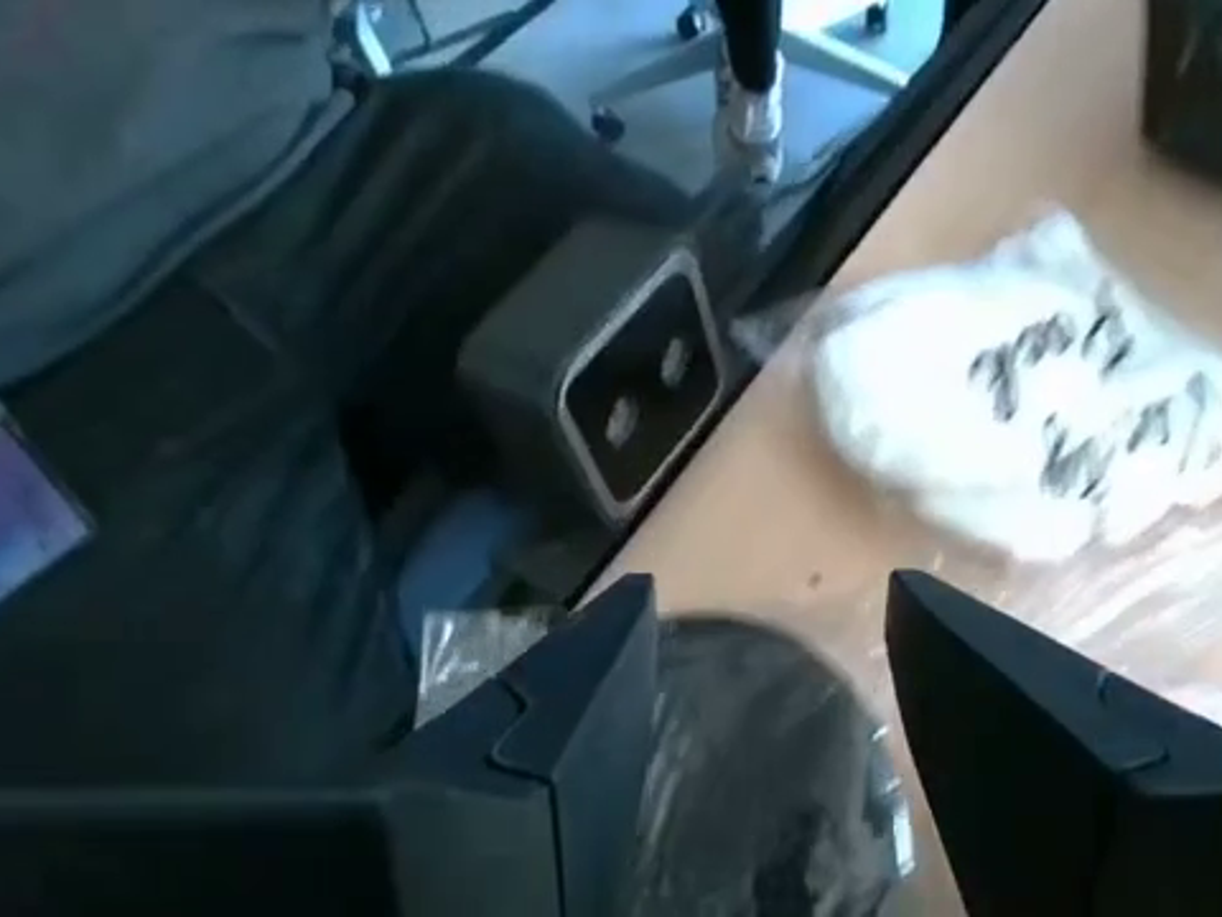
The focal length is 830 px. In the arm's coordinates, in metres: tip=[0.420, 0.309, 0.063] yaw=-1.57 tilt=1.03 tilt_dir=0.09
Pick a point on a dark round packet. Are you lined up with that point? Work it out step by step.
Dark round packet: at (752, 762)
Going straight down, the gripper lands at: (808, 740)
Gap right in the picture: about -0.010 m
Gap up in the picture: about -0.003 m
Picture right, in the arm's axes = (cos(yaw), sin(yaw)) = (cos(-1.57), sin(-1.57)) = (0.001, -1.000)
Picture up, in the arm's axes = (-sin(yaw), cos(yaw)) = (1.000, 0.001)
Move = gap right * picture right + gap up * picture up = -0.010 * (0.001, -1.000) + (-0.003) * (1.000, 0.001) = (-0.003, 0.010) m
New position = tip + move = (0.420, 0.309) + (-0.003, 0.010) = (0.417, 0.319) m
Length of the move = sqrt((-0.003)^2 + 0.010^2) = 0.010 m
Lined up (within 0.02 m)? 0.010 < 0.02, so yes
